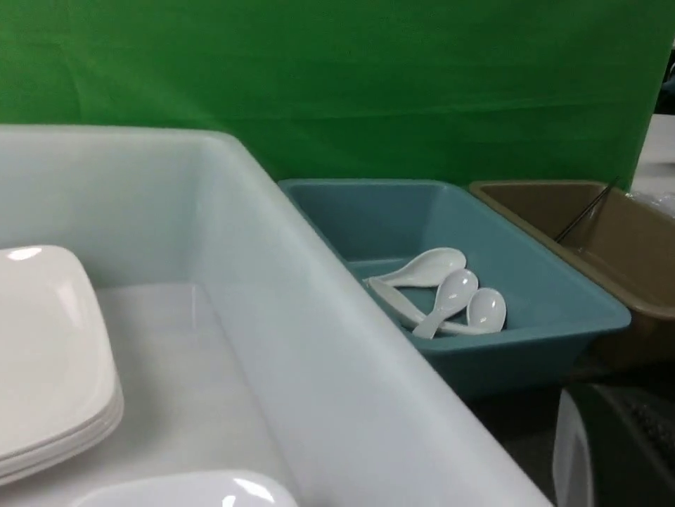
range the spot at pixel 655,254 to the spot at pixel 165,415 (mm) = 595
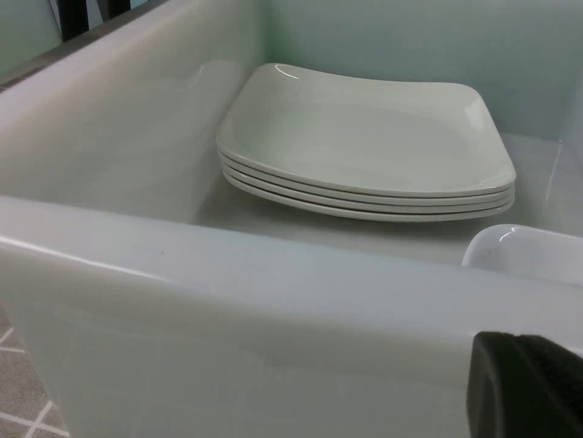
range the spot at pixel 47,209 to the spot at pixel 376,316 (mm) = 105
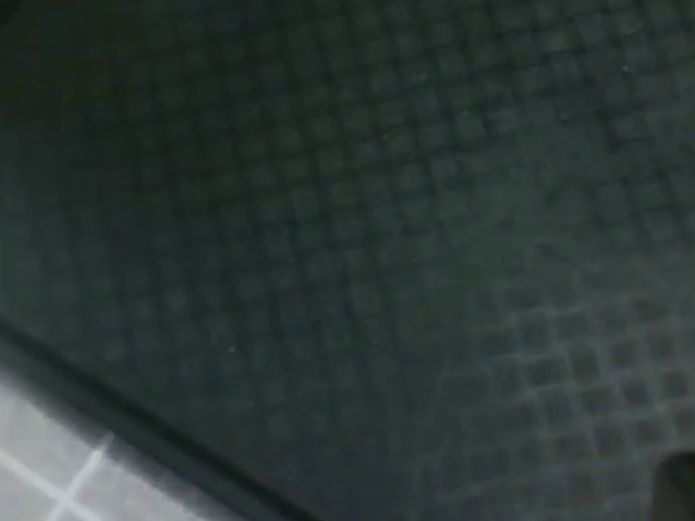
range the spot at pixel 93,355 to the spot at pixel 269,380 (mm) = 51
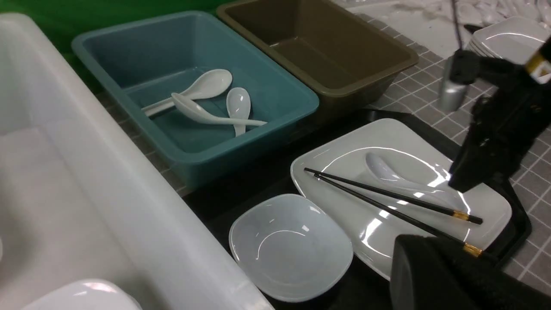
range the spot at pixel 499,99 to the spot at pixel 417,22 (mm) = 685
